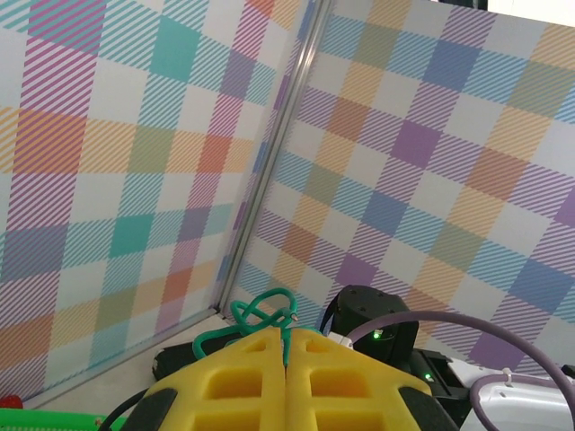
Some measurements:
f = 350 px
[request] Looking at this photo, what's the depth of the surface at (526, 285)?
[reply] Close to 729 mm.
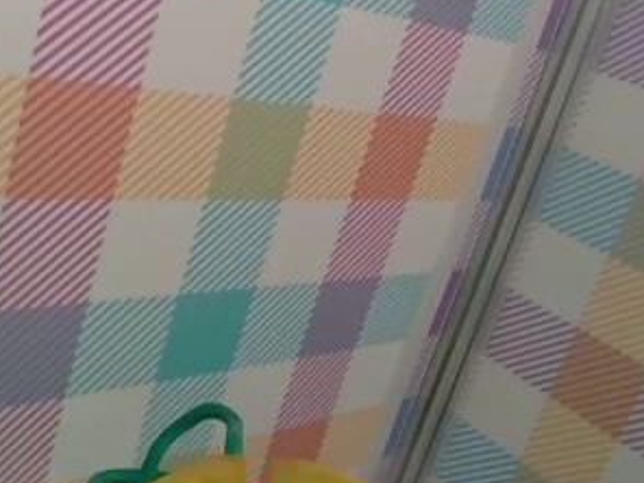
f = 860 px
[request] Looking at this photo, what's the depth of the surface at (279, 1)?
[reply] Close to 654 mm.
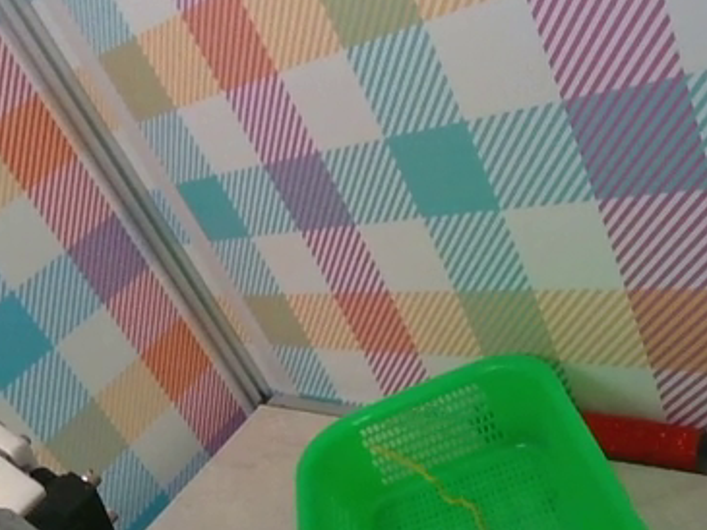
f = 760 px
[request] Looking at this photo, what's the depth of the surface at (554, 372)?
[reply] Close to 772 mm.
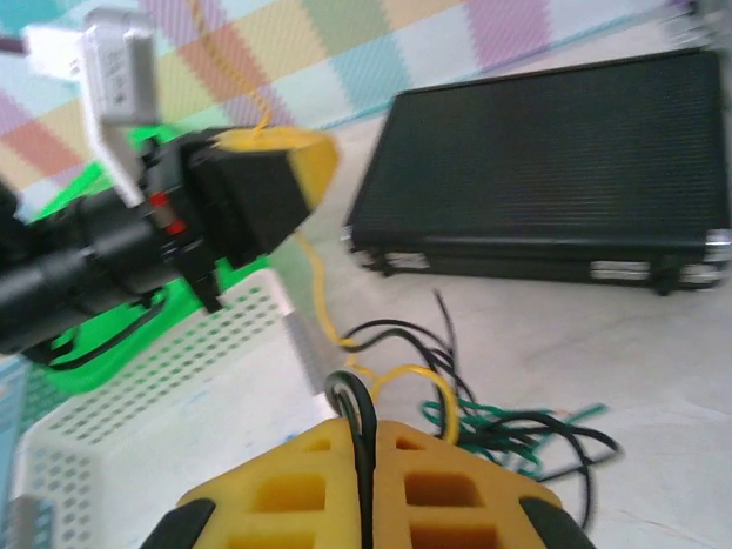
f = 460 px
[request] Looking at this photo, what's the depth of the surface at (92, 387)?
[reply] Close to 411 mm.
